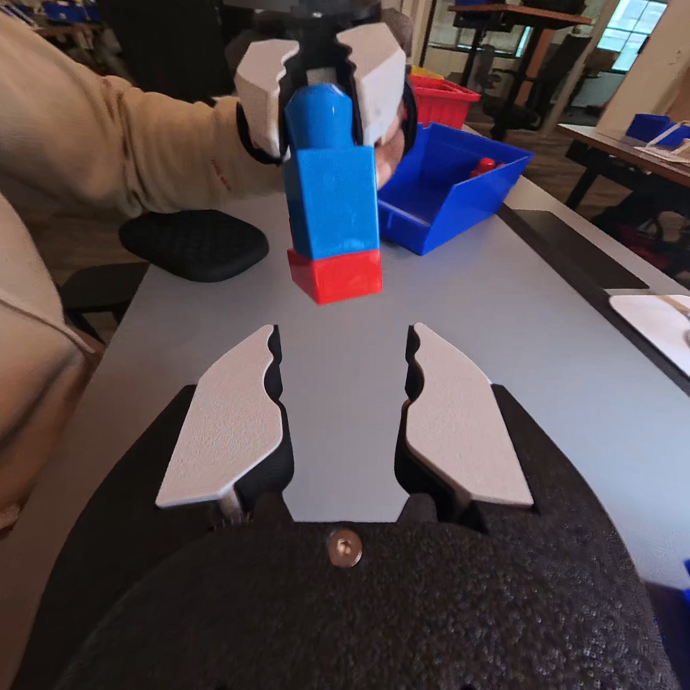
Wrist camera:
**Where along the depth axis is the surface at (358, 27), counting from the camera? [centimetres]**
Looks like 14.6 centimetres.

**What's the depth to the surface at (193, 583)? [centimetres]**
Looks like 4.5 centimetres.

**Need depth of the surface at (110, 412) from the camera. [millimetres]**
Roughly 222 millimetres from the viewpoint.

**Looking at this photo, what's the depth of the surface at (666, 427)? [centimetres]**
It's roughly 26.7 centimetres from the lens.

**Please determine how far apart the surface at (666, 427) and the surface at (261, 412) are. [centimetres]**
Estimated: 37.4 centimetres.

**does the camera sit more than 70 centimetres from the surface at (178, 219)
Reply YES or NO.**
NO

